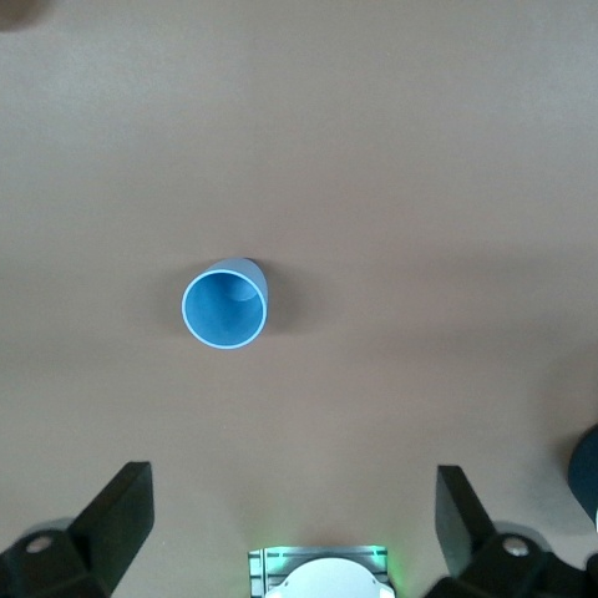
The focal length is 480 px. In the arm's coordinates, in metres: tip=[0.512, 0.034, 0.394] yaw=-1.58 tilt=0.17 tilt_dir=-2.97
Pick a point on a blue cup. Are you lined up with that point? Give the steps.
Blue cup: pixel (223, 304)
Spot straight below the gripper: (305, 255)
Offset right in the image ≈ -0.092 m
Offset up in the image ≈ -0.051 m
Image right, in the arm's axes = (cos(yaw), sin(yaw)) = (cos(-1.58), sin(-1.58)) = (-0.009, -1.000)
Image up, in the arm's axes = (-sin(yaw), cos(yaw)) = (1.000, -0.009)
Move = offset right * image right + offset up * image up = -0.092 * (-0.009, -1.000) + (-0.051) * (1.000, -0.009) = (-0.050, 0.092) m
Goal = tip + move = (0.512, 0.034) + (-0.050, 0.092) = (0.462, 0.126) m
Length of the move = sqrt((-0.050)^2 + 0.092^2) = 0.105 m
Lined up (within 0.02 m)? 0.105 >= 0.02, so no
